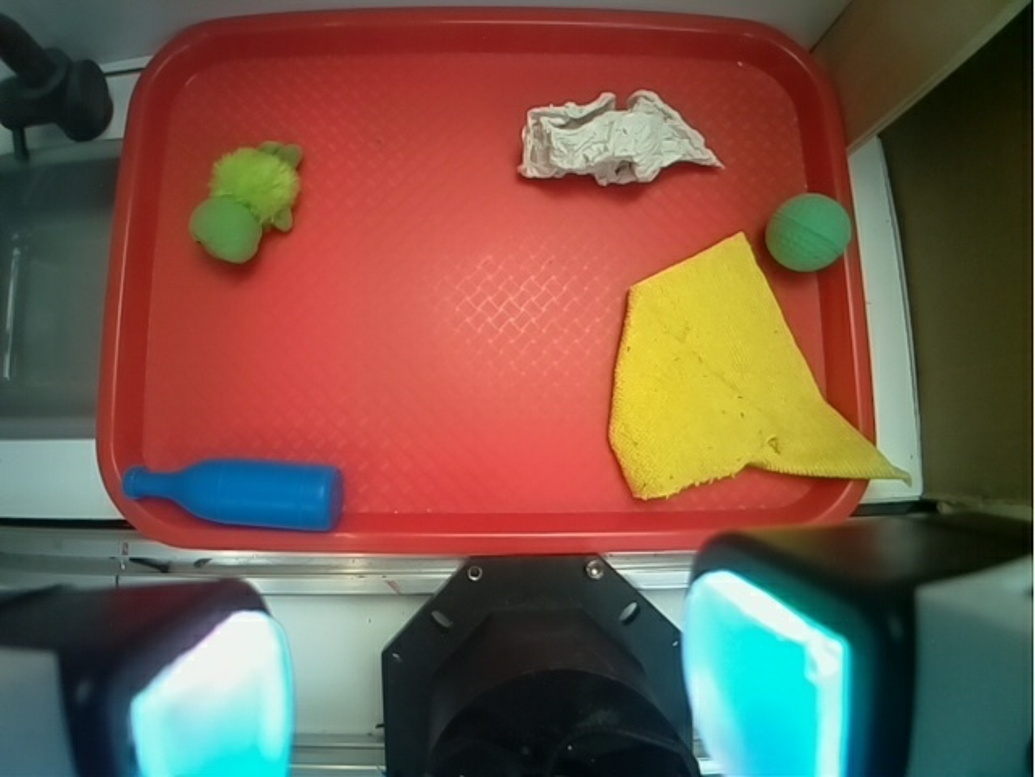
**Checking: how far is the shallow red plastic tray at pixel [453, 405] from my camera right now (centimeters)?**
29.3 centimeters.

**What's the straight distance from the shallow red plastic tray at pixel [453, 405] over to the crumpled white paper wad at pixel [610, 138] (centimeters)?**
17.3 centimeters.

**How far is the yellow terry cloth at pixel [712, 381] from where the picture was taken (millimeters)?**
291 millimeters.

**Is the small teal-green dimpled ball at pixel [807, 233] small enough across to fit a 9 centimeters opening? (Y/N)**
Y.

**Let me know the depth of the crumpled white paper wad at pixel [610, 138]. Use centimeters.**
29.4 centimeters.

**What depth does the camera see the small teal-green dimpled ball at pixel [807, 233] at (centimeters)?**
27.5 centimeters.

